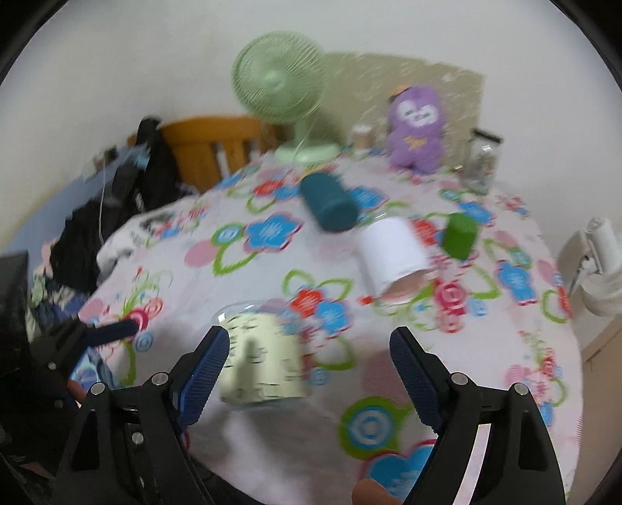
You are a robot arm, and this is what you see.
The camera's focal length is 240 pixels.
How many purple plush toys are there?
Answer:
There is one purple plush toy.
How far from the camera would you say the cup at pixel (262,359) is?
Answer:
Approximately 143 mm
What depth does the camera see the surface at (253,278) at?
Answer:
Approximately 283 mm
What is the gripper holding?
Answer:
Nothing; its jaws are open.
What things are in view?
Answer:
A green fan, a purple plush toy, a glass jar, a teal cylinder, a white cup-like object, a green block, a pale yellow patterned container, a floral cloth, a wooden chair and some dark clothing or bags are in view.
